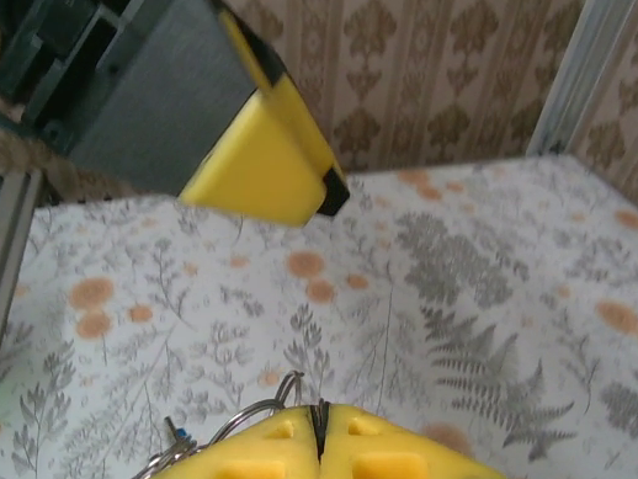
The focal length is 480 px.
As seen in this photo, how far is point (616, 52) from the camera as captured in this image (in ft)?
2.142

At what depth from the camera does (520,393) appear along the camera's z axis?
1.268ft

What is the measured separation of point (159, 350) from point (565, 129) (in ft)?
2.188

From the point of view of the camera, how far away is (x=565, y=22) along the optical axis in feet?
2.143

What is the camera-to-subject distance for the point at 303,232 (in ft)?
1.724

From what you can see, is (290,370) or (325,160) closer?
(325,160)

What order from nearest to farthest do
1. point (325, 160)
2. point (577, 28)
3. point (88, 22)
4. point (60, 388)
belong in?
point (88, 22)
point (325, 160)
point (60, 388)
point (577, 28)

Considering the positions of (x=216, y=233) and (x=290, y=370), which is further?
(x=216, y=233)

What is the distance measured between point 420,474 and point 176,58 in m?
0.111

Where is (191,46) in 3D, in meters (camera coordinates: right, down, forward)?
(-0.033, -0.049, 0.123)

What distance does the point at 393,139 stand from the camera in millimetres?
699

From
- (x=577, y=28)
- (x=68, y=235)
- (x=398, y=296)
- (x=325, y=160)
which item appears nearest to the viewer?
(x=325, y=160)

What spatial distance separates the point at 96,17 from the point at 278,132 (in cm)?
5.9

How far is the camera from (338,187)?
207mm

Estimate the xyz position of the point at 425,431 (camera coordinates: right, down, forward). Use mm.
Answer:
(79, 143, 356)

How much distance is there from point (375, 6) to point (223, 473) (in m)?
0.593

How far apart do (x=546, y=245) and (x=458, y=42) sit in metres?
0.288

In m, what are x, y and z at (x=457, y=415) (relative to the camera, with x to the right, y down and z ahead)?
(0.107, 0.136, 0.368)

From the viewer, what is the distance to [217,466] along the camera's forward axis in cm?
6.9

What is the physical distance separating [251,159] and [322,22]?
495 mm

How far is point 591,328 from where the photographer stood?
44.5cm

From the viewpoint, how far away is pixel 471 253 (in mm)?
516

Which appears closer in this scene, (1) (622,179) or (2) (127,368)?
(2) (127,368)
